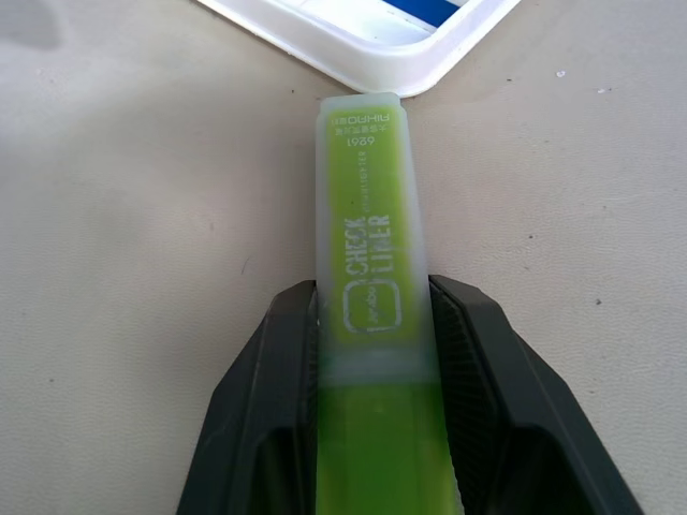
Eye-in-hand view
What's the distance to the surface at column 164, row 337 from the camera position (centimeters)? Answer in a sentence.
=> Looking through the camera, the surface at column 164, row 337 is about 10.2 cm away.
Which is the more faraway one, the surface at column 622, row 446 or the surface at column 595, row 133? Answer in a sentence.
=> From the camera's viewpoint, the farther of the surface at column 622, row 446 and the surface at column 595, row 133 is the surface at column 595, row 133.
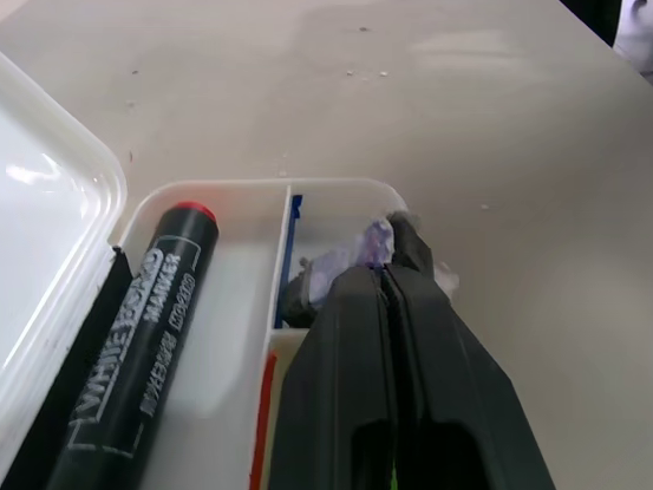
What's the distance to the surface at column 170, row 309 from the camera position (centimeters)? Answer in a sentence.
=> Looking through the camera, the surface at column 170, row 309 is about 12.7 cm away.
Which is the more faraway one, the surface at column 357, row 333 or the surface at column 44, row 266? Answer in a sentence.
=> From the camera's viewpoint, the farther of the surface at column 357, row 333 and the surface at column 44, row 266 is the surface at column 44, row 266.
